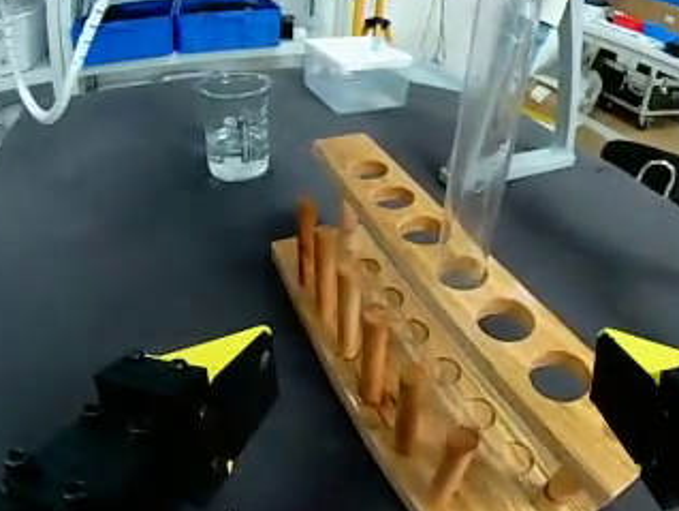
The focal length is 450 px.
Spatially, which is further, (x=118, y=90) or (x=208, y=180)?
(x=118, y=90)

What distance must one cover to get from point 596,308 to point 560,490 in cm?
16.8

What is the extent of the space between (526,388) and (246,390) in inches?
3.48

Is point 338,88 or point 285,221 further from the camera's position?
point 338,88

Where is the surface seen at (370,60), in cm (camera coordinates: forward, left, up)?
(49.6, -3.1, 22.8)

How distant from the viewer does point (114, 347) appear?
24.7cm

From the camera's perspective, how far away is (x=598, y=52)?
8.623 feet

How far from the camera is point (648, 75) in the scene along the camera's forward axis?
240.2 cm

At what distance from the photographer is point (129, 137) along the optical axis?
465mm

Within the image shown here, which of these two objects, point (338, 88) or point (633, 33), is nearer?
point (338, 88)

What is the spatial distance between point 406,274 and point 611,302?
0.182m

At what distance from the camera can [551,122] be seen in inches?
76.35

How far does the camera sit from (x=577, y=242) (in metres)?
0.330

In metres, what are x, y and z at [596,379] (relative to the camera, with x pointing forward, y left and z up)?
(0.096, -0.061, -0.034)

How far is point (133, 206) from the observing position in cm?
36.2

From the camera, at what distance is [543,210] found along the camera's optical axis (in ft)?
1.200

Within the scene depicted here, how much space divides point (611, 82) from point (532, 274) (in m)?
3.208

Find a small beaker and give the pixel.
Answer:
(231, 120)

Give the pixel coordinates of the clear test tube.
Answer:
(494, 39)
